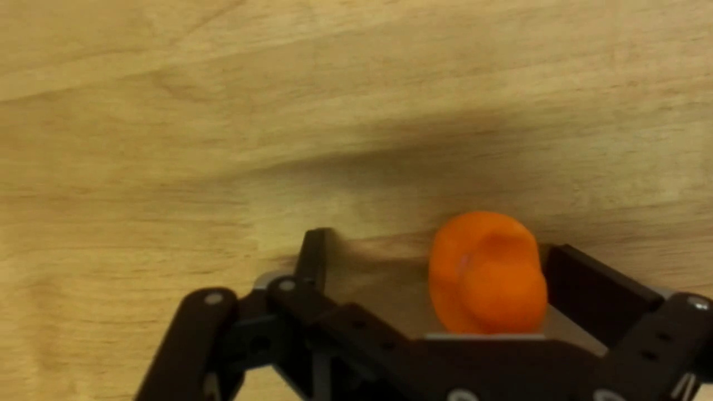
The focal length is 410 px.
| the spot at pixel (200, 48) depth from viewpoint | 0.155 metres |
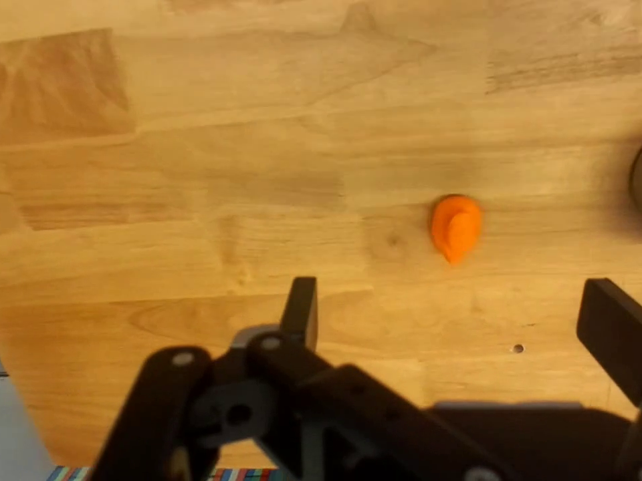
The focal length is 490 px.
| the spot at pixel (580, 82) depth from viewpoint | 0.325 metres |
